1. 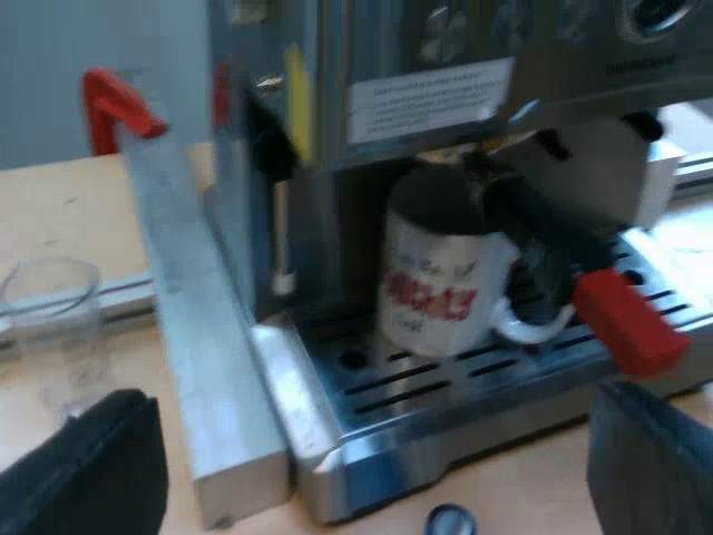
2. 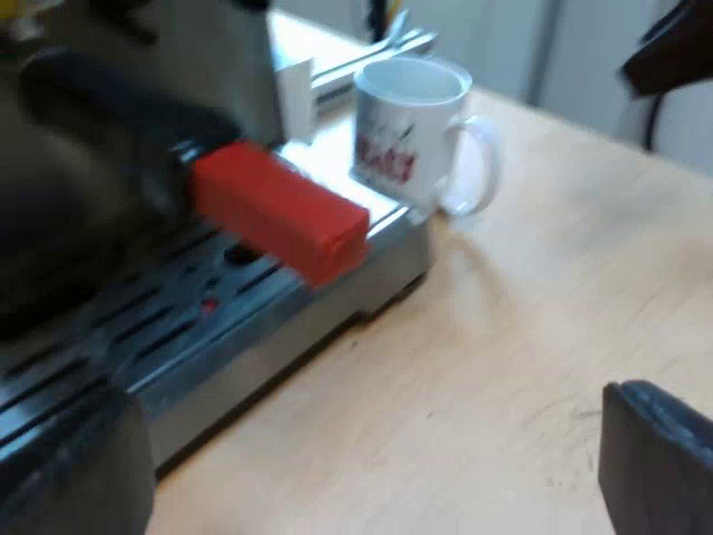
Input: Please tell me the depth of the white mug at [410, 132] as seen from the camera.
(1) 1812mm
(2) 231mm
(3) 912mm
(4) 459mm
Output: (4) 459mm
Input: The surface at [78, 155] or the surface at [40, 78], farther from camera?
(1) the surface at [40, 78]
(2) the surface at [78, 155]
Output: (2) the surface at [78, 155]
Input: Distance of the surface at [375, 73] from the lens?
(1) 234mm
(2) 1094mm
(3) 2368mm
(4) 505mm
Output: (4) 505mm
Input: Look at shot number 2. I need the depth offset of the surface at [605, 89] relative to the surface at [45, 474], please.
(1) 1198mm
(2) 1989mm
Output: (1) 1198mm
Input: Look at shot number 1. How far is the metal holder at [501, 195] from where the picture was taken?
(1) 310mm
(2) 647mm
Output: (1) 310mm
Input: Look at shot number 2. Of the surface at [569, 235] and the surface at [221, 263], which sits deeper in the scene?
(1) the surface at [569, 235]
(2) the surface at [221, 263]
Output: (1) the surface at [569, 235]
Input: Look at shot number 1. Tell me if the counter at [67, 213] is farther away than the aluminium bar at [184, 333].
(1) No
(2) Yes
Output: (2) Yes
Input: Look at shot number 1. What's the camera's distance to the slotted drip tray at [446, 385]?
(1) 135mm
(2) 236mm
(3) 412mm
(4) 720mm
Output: (3) 412mm
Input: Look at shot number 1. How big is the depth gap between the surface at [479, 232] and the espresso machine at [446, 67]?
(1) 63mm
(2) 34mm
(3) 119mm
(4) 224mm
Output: (3) 119mm
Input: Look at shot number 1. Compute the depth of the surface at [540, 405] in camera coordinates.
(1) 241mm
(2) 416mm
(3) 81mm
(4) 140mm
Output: (2) 416mm
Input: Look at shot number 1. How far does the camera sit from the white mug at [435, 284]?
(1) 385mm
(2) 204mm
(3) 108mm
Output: (1) 385mm
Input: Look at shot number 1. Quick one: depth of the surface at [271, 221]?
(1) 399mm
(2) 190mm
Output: (1) 399mm
